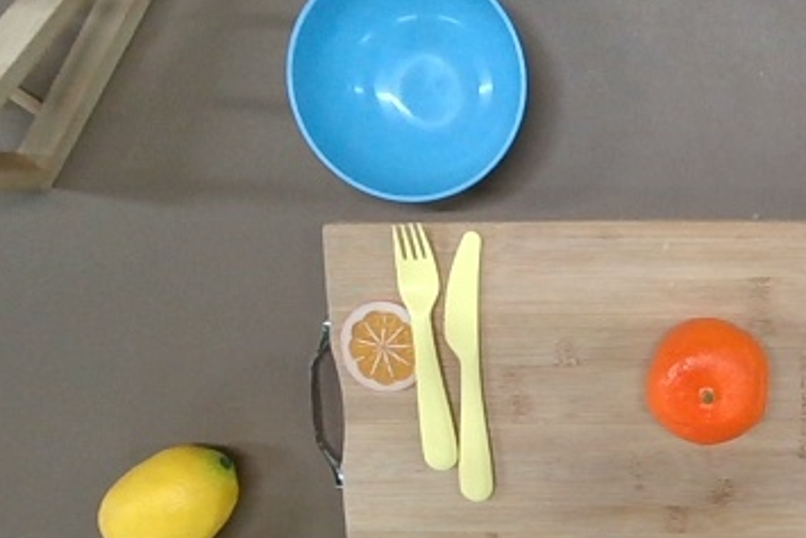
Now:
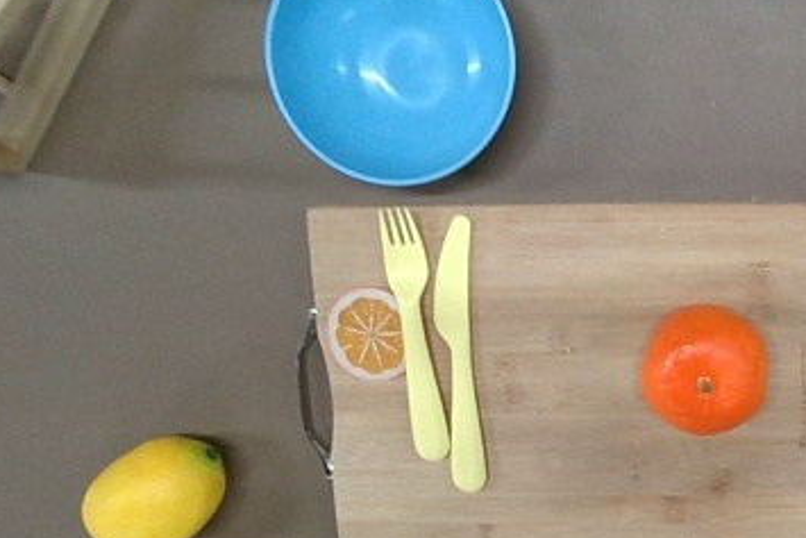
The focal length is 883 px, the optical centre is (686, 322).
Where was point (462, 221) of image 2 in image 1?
[472, 237]
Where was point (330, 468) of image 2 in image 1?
[340, 478]
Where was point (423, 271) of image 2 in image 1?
[434, 285]
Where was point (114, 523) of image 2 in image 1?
[129, 530]
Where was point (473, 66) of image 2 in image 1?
[485, 88]
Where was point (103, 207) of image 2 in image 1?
[125, 222]
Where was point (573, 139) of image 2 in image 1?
[580, 158]
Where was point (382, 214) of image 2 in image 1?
[396, 230]
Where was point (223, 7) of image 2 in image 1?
[245, 31]
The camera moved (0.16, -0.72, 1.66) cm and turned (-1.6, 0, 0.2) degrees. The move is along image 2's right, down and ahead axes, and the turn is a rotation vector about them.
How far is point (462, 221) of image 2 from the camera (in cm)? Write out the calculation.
Same point in image 1: (472, 237)
Lens distortion: small
Without the rotation = (472, 237) rotated by (1.6, 0, -0.2) degrees = (471, 213)
Parallax in x = 471 - 462 = 9 px, too small to triangulate
Depth ≈ 52.7 cm
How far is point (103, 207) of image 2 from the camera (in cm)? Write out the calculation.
Same point in image 1: (125, 222)
Lens distortion: small
Without the rotation = (125, 222) rotated by (1.6, 0, -0.2) degrees = (123, 199)
Parallax in x = 123 - 103 = 20 px
Pixels from centre = 123 - 686 = -563 px
Depth = (focal length × move right - pixels from centre × move ahead) / parallax = (883 × 0.16 - (-563) × 1.66) / 20 = (141.28 - (-934.58)) / 20 = 1075.86 / 20 = 53.8 cm
